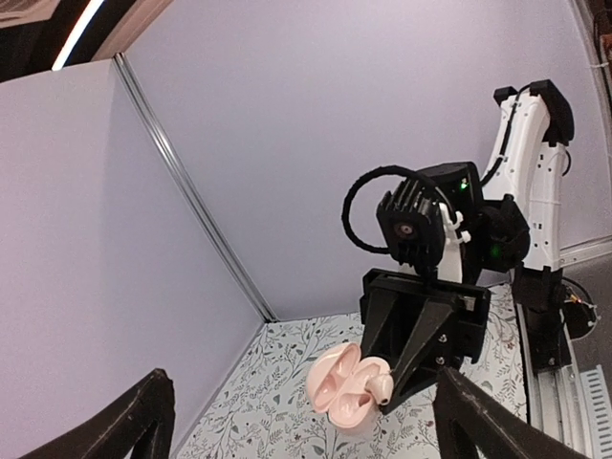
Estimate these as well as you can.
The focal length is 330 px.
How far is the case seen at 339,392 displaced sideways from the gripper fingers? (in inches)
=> right by 0.8
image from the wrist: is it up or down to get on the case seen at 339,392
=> down
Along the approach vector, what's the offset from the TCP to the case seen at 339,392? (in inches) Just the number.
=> 1.8
